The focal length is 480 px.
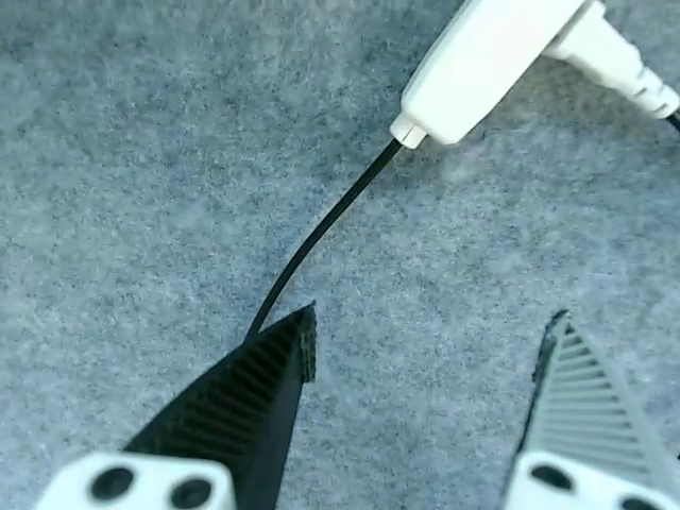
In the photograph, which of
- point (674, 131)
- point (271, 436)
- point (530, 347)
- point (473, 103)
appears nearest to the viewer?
point (271, 436)

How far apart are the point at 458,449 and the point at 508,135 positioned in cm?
12.2

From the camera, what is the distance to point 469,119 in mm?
125

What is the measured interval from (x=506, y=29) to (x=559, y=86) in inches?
1.69

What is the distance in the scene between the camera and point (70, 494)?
2.74 inches

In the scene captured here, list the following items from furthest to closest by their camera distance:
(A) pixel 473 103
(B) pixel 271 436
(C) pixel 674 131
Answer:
(C) pixel 674 131 > (A) pixel 473 103 > (B) pixel 271 436

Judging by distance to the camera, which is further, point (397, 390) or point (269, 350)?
point (397, 390)

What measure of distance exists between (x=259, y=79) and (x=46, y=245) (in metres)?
0.110

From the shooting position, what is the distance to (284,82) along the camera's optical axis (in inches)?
6.20

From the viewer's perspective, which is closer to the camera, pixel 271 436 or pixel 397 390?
pixel 271 436

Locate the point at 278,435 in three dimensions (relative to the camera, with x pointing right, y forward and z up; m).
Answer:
(-0.012, 0.102, -0.038)

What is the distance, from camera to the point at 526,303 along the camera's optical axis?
0.555ft

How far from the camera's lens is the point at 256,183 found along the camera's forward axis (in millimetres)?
170

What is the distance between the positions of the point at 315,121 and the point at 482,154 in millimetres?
56

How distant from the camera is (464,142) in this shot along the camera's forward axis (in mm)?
155

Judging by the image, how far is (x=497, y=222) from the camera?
0.162 m

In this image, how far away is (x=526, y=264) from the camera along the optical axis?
0.165 meters

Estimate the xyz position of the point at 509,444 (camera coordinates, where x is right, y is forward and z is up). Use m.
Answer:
(0.067, 0.188, -0.073)

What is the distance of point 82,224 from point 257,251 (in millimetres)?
70

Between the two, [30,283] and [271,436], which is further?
[30,283]

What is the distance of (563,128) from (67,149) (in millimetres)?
171

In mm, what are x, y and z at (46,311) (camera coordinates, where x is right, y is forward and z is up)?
(-122, 202, -23)

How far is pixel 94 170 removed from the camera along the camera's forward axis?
0.178m
